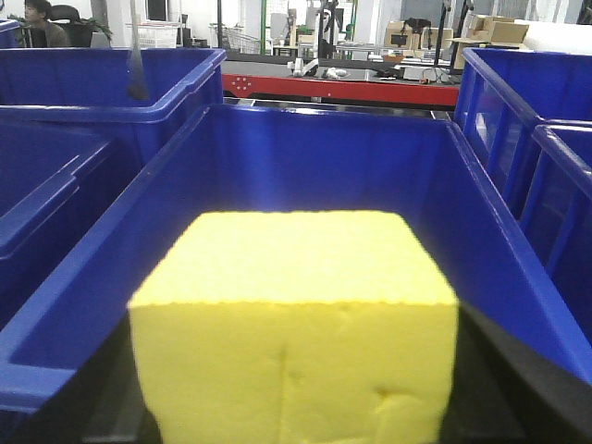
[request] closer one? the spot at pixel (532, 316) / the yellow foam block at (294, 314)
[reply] The yellow foam block at (294, 314)
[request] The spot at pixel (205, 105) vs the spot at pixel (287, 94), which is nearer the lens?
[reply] The spot at pixel (205, 105)
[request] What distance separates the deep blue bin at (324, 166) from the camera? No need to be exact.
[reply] 668 millimetres
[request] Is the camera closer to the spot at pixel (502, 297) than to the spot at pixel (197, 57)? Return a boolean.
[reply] True
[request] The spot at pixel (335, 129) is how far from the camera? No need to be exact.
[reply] 644 millimetres
